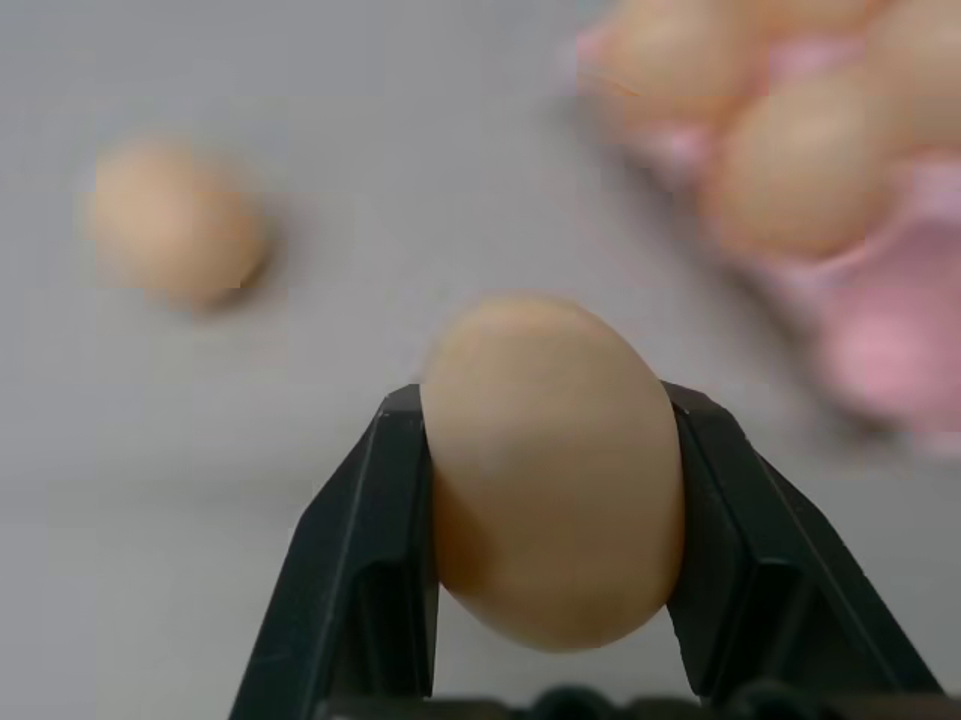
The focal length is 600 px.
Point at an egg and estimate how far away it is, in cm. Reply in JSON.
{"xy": [548, 419], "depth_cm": 7.0}
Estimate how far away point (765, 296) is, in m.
0.159
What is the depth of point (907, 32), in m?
0.133
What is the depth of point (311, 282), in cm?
16.5
